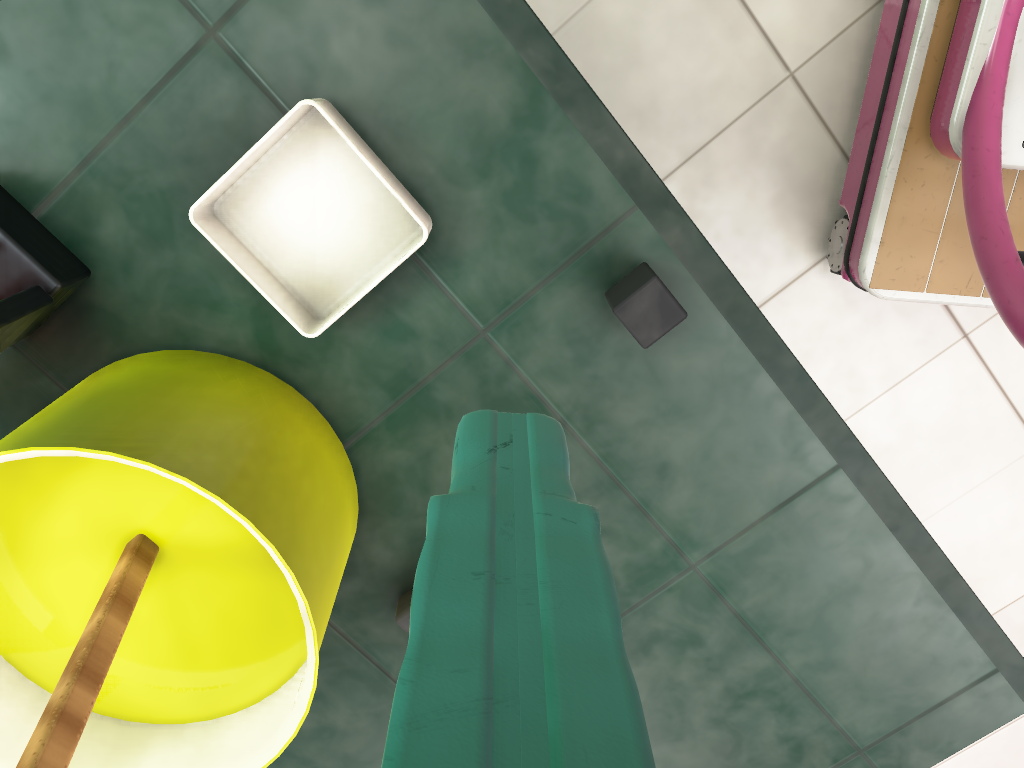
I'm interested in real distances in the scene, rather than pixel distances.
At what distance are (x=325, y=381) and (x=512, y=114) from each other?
24.8cm

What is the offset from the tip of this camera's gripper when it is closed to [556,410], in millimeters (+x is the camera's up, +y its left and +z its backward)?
(-8, -37, -475)

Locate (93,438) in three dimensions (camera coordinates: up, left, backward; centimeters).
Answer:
(-3.2, 24.2, -46.1)

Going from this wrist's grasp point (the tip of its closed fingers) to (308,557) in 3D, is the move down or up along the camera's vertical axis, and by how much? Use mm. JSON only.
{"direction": "down", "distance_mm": 98}

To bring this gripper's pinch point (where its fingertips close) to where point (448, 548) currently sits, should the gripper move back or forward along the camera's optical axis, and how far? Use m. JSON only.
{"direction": "back", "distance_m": 0.054}

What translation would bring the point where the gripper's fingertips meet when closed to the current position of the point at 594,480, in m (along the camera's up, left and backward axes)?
(-0.067, -0.070, -0.498)

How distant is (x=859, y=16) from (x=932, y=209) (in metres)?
0.348

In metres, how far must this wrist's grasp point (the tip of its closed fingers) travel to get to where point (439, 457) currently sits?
0.494

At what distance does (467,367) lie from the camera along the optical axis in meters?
0.628

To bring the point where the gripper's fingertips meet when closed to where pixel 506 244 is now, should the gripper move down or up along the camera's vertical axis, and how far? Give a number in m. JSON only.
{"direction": "up", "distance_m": 0.117}

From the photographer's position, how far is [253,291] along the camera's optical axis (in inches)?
23.76

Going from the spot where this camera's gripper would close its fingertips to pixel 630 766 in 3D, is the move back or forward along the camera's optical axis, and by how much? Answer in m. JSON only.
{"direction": "back", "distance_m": 0.088}

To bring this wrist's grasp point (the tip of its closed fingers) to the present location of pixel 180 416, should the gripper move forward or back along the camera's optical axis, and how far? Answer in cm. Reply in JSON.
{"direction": "forward", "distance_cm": 34.2}

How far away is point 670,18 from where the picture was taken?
129.3cm

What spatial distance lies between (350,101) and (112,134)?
6.69 inches

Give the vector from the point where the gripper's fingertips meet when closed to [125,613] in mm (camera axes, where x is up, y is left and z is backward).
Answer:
(-122, 228, -304)

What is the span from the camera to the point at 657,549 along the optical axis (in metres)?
0.691

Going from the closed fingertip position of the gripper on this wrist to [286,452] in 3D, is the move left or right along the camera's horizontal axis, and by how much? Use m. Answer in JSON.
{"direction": "left", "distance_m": 0.155}

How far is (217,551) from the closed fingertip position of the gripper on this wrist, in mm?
440

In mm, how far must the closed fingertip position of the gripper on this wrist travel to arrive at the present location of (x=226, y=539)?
432
